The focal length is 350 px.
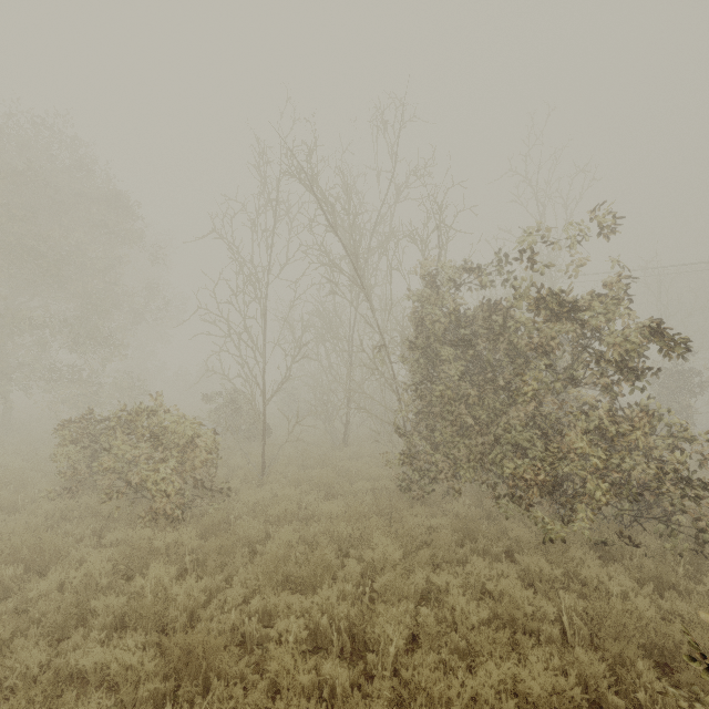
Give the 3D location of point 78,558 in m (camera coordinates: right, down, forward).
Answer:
(-4.71, 3.48, 6.04)

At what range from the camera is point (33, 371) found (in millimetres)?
15805

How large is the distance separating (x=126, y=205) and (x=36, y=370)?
8.66 meters

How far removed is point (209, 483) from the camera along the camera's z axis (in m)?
9.16

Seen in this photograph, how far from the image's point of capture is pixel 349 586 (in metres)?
5.41

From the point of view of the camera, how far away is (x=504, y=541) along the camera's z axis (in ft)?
23.4

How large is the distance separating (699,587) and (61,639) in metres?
9.50

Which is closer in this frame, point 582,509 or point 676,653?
point 676,653

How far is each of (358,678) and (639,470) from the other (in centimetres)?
529

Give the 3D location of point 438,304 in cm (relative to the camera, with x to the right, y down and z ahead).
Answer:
(185, -111, 784)

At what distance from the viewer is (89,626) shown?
4.65m

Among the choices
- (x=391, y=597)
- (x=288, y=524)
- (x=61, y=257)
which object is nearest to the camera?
(x=391, y=597)

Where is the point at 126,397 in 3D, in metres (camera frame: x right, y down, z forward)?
(-11.57, 2.17, 18.02)

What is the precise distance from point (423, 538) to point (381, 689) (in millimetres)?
3610

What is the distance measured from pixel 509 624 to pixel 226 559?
14.8 feet

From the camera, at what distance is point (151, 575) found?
5.03m

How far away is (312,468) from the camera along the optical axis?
41.3 feet

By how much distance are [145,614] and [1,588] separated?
2.78 m

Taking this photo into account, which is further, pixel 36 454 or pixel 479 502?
pixel 36 454

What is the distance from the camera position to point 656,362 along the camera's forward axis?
18578mm

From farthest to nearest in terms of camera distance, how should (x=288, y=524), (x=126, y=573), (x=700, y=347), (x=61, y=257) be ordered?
(x=700, y=347), (x=61, y=257), (x=288, y=524), (x=126, y=573)

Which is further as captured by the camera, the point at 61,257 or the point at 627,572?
the point at 61,257

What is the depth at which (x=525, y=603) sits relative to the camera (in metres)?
4.88
